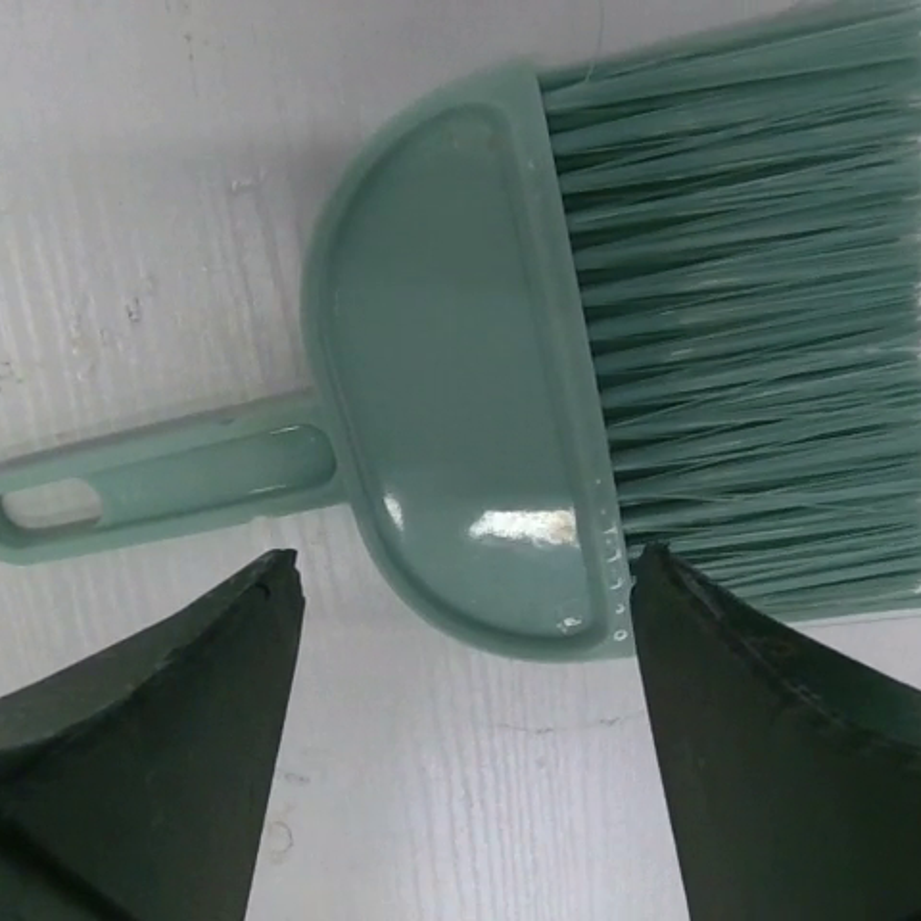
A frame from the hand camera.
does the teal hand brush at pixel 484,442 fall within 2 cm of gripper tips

nope

